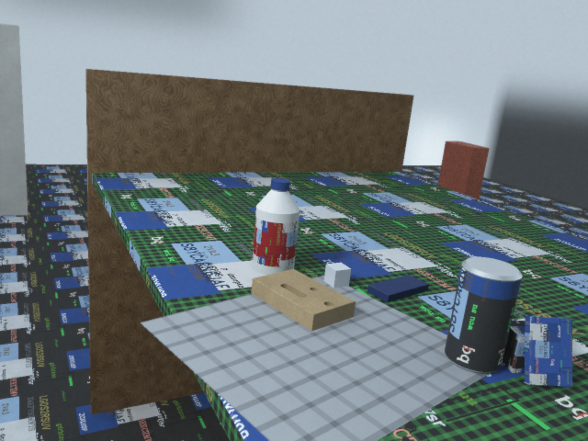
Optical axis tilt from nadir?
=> 74 deg
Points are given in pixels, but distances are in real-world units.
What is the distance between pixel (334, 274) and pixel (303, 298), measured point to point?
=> 11 centimeters
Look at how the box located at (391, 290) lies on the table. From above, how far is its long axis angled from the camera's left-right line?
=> 38 deg
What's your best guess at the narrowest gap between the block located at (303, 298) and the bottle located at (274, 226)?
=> 3 centimeters
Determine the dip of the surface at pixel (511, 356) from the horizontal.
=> 89 deg
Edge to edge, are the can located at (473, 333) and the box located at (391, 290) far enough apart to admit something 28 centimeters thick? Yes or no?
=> no
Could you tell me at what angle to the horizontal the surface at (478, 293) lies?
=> 90 deg
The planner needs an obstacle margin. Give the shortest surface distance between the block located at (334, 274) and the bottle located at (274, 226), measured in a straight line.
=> 6 centimeters
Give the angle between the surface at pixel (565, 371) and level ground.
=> 66 deg
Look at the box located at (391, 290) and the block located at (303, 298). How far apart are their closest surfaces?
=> 8 centimeters
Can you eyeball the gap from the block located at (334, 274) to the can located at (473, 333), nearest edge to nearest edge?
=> 20 centimeters
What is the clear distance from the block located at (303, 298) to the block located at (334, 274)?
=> 5 centimeters
